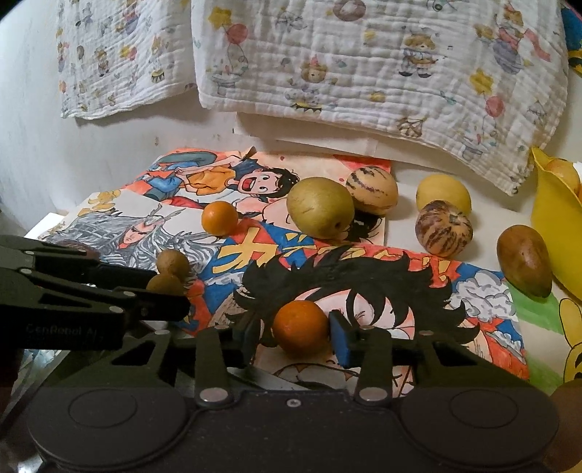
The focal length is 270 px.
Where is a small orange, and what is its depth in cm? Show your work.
Location: (301, 329)
Edges: (296, 300), (304, 357)
Size in the image = √((304 − 296)² + (357 − 300)²) = 58 px
True size ≈ 3.5 cm
Distance = focal length × true size / size in the image = 270 × 3.5 / 58 = 16.3 cm
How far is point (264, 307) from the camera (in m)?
0.193
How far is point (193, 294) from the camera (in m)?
0.201
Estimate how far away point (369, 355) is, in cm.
7.8
